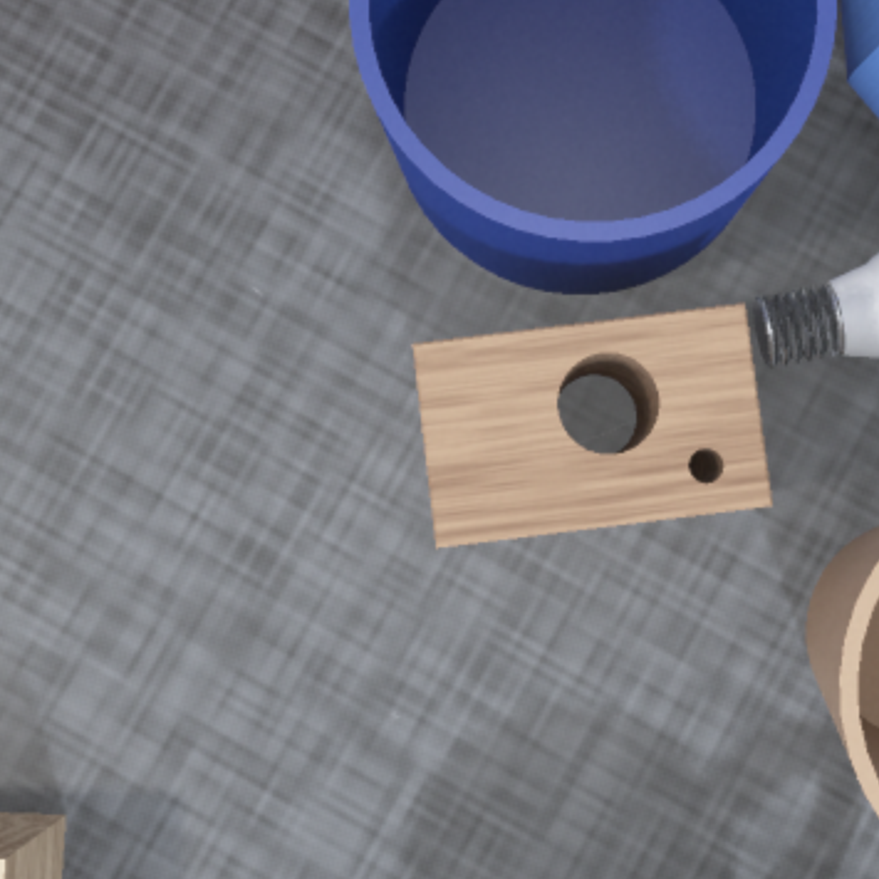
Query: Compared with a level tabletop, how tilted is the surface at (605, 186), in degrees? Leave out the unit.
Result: 0
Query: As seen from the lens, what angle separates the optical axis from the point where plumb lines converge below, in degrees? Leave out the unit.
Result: 4
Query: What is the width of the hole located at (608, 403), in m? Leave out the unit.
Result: 0.02
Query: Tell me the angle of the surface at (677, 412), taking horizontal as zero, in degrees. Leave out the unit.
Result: 0
